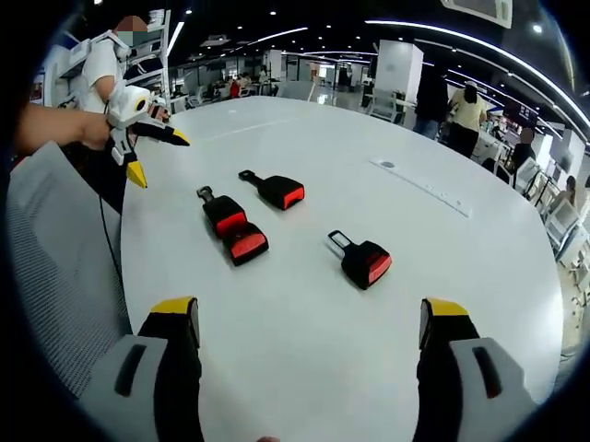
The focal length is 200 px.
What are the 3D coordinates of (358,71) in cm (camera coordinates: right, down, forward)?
(178.1, -465.0, 459.8)

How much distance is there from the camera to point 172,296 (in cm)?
18.6

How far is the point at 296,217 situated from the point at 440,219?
309mm

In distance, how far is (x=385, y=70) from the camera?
3539 millimetres

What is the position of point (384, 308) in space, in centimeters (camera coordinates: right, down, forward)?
(9.9, 10.5, 19.9)

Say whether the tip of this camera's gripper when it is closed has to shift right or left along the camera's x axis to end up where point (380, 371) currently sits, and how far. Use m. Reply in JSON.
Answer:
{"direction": "right", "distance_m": 0.076}

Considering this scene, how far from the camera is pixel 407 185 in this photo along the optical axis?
443mm

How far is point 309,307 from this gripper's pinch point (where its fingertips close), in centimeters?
8.2

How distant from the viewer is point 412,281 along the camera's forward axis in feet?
0.753

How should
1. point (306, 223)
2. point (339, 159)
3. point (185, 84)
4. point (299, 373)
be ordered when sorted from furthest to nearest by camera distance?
point (185, 84), point (339, 159), point (306, 223), point (299, 373)

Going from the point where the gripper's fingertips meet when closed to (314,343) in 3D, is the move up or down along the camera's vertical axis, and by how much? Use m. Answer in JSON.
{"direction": "down", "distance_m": 0.061}

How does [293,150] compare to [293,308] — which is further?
[293,150]

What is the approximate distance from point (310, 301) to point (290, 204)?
0.556 feet

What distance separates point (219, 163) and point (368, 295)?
44.1 centimetres

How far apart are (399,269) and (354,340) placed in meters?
0.125

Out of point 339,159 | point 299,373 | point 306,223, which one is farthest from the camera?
point 339,159

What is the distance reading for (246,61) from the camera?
4.473 m

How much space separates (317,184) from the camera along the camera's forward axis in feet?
1.304

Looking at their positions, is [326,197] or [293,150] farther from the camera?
[293,150]

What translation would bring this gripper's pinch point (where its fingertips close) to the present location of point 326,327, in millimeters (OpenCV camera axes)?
(23, 51, 56)

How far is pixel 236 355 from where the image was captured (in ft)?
0.490

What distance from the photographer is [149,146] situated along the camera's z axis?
60.5 centimetres

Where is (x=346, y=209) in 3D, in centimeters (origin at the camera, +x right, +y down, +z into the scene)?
(8.0, -1.9, 34.1)

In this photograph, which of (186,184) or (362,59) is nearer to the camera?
(186,184)

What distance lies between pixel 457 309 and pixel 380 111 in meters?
3.451

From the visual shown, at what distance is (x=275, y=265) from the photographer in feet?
0.790

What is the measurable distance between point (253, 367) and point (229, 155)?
1.611 ft
